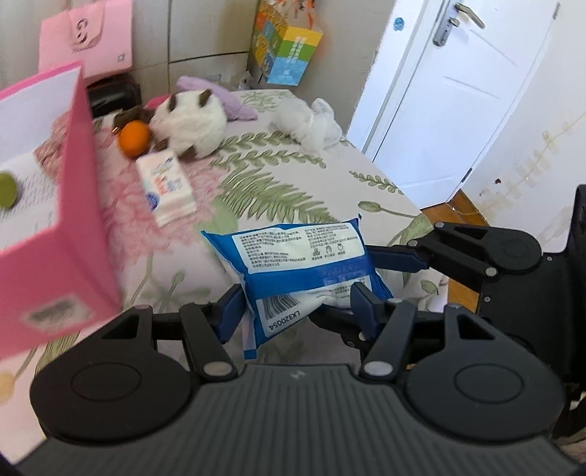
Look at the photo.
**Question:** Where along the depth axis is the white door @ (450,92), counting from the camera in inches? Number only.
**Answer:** 27.7

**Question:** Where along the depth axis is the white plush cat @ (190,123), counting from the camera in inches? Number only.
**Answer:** 9.8

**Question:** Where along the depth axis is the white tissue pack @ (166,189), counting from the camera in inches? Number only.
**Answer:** 9.0

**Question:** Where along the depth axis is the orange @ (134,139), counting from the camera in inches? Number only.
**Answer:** 9.9

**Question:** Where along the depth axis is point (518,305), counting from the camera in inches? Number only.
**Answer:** 4.3

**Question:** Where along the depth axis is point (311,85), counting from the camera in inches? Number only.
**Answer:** 29.0

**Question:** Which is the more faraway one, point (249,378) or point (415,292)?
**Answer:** point (415,292)

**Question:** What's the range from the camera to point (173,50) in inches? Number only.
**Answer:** 31.0

